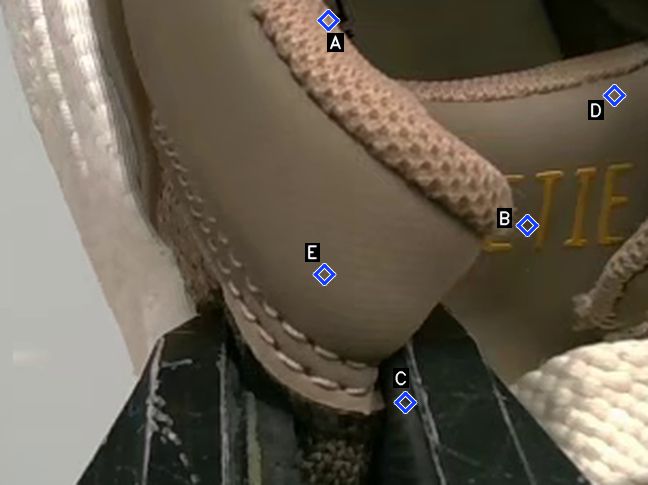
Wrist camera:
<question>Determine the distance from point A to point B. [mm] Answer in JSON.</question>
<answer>{"answer_mm": 30}</answer>
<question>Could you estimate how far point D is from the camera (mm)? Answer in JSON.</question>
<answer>{"answer_mm": 88}</answer>
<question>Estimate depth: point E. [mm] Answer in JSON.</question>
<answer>{"answer_mm": 69}</answer>
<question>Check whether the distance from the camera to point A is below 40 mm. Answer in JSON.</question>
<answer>{"answer": false}</answer>
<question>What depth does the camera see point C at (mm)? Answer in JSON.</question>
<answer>{"answer_mm": 70}</answer>
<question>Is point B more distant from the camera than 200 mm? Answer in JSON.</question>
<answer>{"answer": false}</answer>
